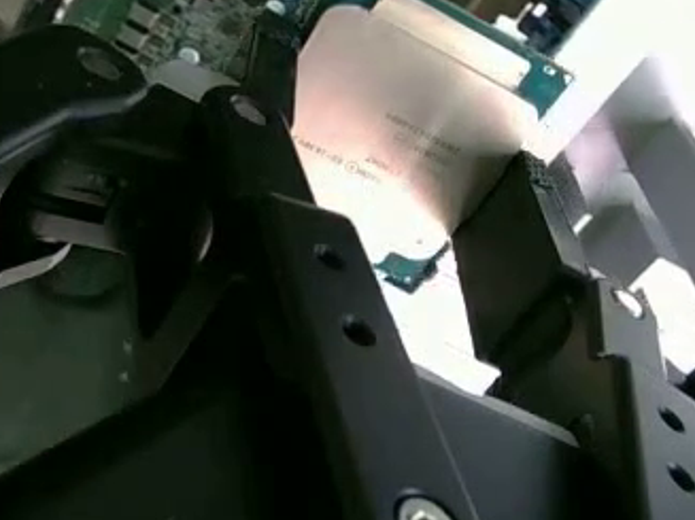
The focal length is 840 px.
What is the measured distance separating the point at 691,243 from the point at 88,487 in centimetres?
31.2

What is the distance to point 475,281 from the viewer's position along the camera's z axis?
14.8cm

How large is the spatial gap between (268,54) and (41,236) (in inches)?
1.99

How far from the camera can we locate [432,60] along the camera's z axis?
13.9 centimetres

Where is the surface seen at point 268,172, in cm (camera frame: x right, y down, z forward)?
(-1.0, -1.1, 10.1)

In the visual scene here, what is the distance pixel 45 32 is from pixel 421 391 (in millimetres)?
68

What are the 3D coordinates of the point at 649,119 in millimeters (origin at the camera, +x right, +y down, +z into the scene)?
(135, -63, 378)

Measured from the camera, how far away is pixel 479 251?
0.150 meters

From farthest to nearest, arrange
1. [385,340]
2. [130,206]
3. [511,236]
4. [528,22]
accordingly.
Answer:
[528,22] > [511,236] > [130,206] > [385,340]

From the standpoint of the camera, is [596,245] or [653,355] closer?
[653,355]

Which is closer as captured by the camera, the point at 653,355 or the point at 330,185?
the point at 653,355

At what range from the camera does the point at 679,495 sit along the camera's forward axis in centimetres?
8.7

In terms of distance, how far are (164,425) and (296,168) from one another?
0.043m

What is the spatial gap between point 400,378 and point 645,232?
1.110ft

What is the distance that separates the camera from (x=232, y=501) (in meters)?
0.069

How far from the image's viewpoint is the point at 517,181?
148 millimetres

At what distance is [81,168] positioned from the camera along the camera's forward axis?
102 millimetres

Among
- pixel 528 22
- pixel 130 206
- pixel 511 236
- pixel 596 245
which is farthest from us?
pixel 596 245

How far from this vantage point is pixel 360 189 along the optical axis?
0.153 meters

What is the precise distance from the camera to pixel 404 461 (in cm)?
7.1

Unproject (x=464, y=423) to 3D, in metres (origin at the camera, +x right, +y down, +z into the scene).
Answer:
(0.012, 0.017, 0.090)

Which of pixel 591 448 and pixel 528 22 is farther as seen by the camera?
pixel 528 22

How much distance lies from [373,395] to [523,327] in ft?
0.203
